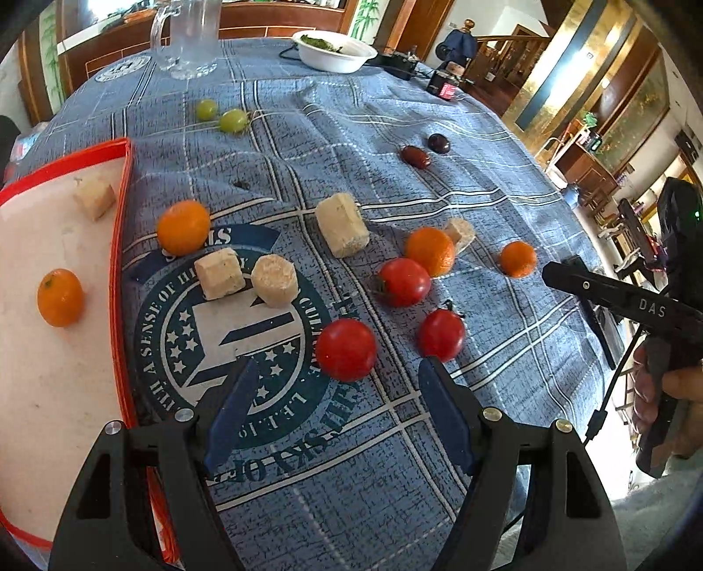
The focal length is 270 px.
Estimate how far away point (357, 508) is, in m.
0.111
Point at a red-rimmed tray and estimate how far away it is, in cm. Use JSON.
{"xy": [118, 246], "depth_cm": 12.0}
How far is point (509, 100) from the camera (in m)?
2.019
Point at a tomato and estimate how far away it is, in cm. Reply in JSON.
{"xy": [346, 350], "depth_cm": 13.1}
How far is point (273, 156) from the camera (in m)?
0.218
